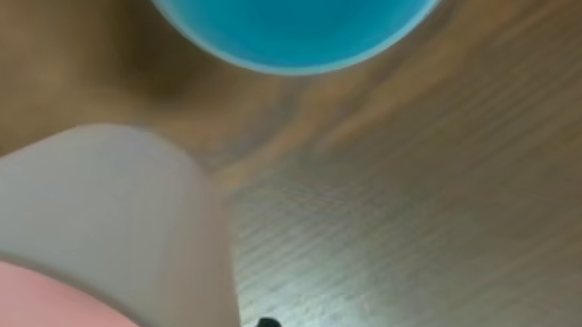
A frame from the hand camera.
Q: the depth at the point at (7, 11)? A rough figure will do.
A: About 0.22 m.
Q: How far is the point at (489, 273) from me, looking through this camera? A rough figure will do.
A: About 0.23 m.
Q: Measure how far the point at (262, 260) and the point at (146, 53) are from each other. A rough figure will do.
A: About 0.10 m.
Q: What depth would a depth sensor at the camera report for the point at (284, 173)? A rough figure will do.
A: About 0.23 m.
